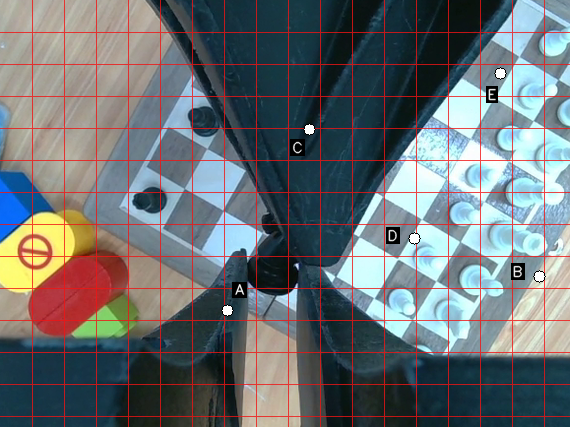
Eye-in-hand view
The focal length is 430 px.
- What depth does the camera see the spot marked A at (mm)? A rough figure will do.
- 93 millimeters
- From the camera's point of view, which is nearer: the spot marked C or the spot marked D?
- the spot marked C
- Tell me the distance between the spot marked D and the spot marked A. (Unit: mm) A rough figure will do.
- 215 millimeters
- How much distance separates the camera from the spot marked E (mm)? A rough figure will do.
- 276 millimeters
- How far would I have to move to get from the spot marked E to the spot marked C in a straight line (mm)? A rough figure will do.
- 238 millimeters
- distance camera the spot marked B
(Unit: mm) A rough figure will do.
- 310 millimeters
